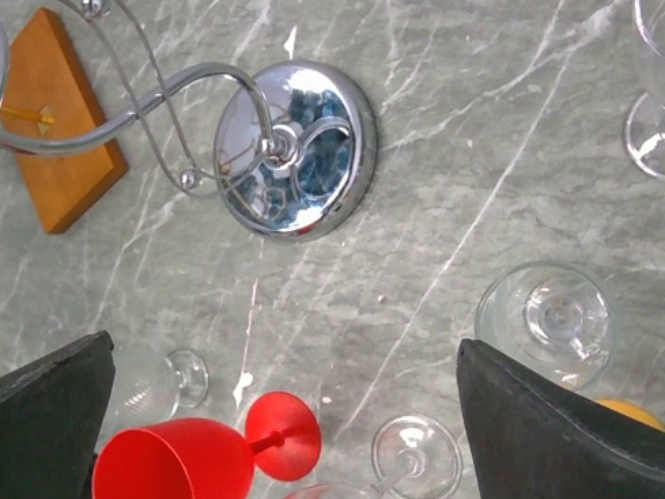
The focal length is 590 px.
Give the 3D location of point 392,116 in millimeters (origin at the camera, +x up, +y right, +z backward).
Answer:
(101, 45, -457)

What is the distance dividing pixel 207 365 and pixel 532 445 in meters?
0.46

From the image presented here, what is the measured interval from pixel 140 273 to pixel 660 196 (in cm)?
44.1

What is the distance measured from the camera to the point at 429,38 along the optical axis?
0.45 meters

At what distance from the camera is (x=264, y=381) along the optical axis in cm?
50.1

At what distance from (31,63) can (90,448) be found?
0.61m

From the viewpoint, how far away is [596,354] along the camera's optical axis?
0.38 metres

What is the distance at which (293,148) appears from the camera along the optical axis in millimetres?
466

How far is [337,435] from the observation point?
0.47 m

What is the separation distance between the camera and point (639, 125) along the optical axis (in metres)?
0.38

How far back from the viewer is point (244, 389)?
0.51 m

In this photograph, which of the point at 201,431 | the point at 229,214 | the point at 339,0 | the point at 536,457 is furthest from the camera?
the point at 229,214

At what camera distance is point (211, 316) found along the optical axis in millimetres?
529

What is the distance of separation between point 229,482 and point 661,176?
0.33 meters

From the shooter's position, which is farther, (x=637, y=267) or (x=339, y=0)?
(x=339, y=0)

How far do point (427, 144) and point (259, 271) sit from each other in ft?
0.58

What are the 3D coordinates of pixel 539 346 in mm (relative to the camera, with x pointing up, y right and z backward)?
(-65, 138, -399)

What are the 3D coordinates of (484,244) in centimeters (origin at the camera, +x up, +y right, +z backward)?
(0.4, 10.7, -42.2)

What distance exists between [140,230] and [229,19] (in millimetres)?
213

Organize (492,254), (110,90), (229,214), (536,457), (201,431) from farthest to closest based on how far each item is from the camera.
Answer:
1. (110,90)
2. (229,214)
3. (492,254)
4. (201,431)
5. (536,457)

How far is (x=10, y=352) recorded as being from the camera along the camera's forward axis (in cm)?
66.1

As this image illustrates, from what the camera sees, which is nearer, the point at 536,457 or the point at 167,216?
the point at 536,457

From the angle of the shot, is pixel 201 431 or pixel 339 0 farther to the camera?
pixel 339 0
